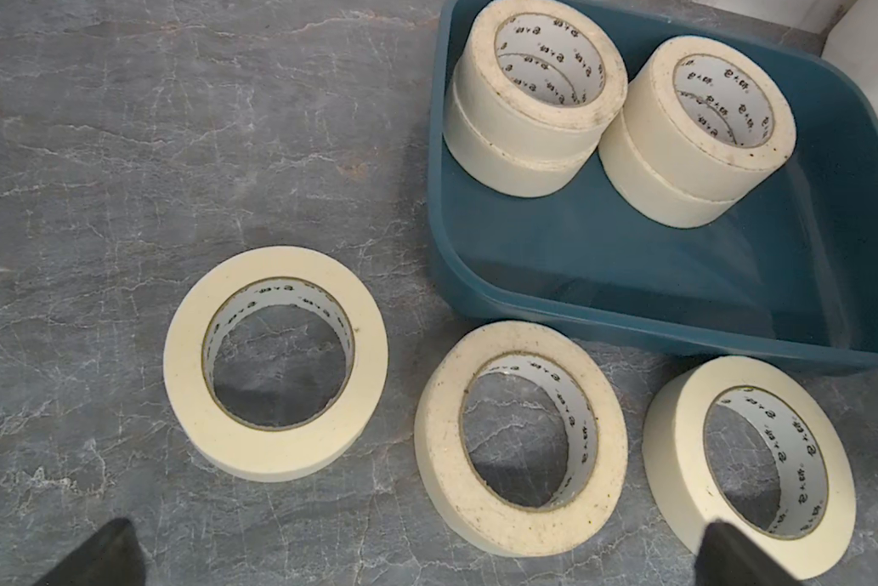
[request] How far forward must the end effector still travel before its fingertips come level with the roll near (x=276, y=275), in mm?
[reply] 214 mm
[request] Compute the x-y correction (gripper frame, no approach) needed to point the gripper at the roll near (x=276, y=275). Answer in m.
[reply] left 0.077 m, down 0.080 m
